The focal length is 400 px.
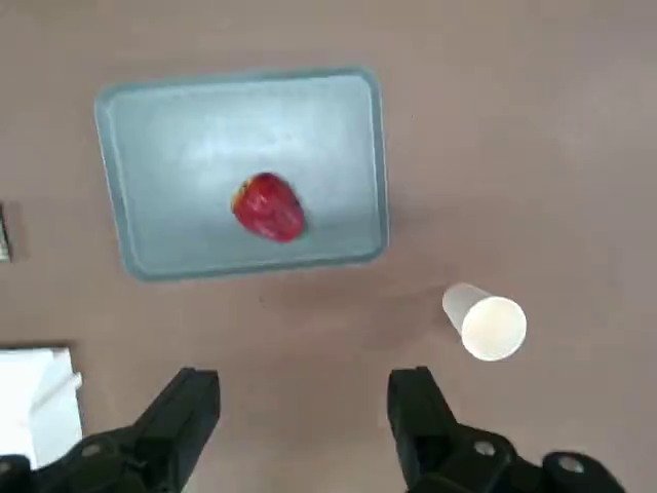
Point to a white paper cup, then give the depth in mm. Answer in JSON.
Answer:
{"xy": [486, 324], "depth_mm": 463}

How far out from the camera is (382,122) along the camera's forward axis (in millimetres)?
511

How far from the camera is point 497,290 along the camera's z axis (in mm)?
567

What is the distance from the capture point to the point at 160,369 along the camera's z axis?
1.830ft

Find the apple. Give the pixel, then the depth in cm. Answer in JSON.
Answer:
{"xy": [268, 206], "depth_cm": 45.7}

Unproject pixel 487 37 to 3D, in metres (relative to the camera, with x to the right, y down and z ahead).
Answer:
(0.197, -0.271, 0.500)

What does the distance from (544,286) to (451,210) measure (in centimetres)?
18.2

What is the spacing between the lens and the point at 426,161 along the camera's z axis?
0.53 meters

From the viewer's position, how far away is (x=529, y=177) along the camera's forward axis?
0.54 meters

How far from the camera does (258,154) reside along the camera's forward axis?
50.8 cm

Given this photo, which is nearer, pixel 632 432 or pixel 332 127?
pixel 332 127

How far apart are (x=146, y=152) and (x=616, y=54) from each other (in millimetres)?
620

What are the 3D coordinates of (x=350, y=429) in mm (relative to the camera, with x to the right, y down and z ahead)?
(28, 269, 595)

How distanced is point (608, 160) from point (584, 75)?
0.12 meters

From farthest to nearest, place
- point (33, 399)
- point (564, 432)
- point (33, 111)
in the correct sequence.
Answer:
point (564, 432) → point (33, 111) → point (33, 399)

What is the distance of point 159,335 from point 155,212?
17.1 cm

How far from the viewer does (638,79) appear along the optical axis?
1.714 ft

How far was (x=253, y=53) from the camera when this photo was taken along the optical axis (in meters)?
0.49

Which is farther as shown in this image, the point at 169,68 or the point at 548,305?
the point at 548,305
